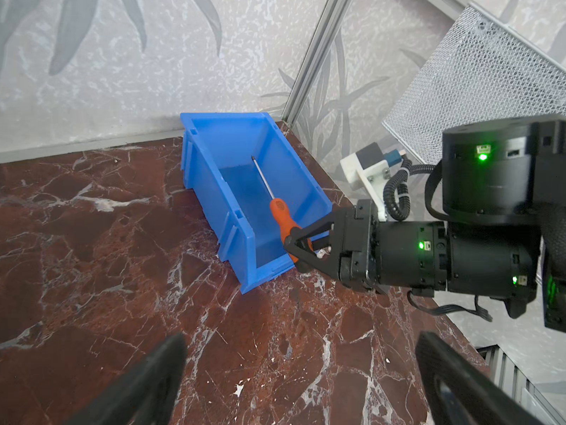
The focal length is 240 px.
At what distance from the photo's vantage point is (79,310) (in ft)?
0.93

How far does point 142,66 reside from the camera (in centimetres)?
39.1

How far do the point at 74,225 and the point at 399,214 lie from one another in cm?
39.2

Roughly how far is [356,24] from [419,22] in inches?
5.16

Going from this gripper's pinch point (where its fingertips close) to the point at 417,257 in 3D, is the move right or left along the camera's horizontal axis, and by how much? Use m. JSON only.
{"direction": "right", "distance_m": 0.104}

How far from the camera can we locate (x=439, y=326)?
0.46 m

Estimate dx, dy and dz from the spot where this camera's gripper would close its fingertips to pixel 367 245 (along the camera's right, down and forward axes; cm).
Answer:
(6.3, -2.5, 9.6)

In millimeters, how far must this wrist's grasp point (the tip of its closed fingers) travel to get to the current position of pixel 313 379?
287

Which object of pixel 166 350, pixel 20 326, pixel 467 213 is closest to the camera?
pixel 166 350

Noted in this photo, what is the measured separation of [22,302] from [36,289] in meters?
0.01

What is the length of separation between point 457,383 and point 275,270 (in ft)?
0.92

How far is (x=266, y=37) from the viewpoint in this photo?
483mm

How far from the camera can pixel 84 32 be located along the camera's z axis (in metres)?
0.32

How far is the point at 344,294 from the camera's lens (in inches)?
16.55

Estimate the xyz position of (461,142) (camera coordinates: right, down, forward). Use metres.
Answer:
(0.117, -0.043, 0.147)

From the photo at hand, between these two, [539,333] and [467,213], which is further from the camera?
[539,333]

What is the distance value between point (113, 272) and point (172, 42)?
0.33m

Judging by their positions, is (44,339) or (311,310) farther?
(311,310)

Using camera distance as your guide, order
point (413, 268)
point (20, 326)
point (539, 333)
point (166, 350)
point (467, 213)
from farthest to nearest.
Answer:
point (539, 333), point (20, 326), point (413, 268), point (467, 213), point (166, 350)

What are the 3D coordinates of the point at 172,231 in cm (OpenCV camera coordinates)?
(-16.4, 2.7, 37.0)

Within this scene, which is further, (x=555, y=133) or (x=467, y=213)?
(x=467, y=213)

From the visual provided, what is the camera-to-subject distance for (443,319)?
0.47 metres

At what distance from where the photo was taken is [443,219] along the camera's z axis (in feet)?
0.61

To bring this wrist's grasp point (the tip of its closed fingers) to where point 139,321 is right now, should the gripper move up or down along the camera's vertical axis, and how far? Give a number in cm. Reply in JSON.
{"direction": "down", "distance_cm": 7.0}

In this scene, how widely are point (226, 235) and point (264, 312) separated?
12.1cm

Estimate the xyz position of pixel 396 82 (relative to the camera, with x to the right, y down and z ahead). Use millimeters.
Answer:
(240, -254, 479)

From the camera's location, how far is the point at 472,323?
51.1 centimetres
